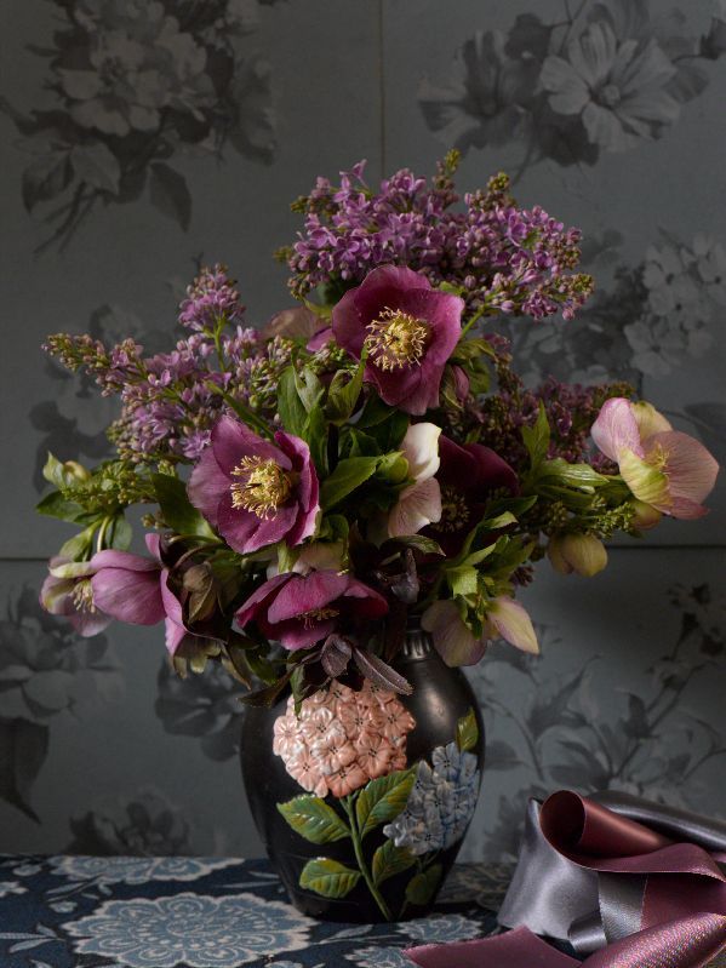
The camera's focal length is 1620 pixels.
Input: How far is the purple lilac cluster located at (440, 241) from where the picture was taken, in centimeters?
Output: 85.7
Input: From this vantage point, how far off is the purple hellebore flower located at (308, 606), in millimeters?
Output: 778
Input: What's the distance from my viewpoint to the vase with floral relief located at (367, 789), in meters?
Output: 0.830
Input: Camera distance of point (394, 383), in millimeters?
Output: 814
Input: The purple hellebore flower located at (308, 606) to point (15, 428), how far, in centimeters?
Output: 38.2
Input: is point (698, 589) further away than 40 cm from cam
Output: Yes.
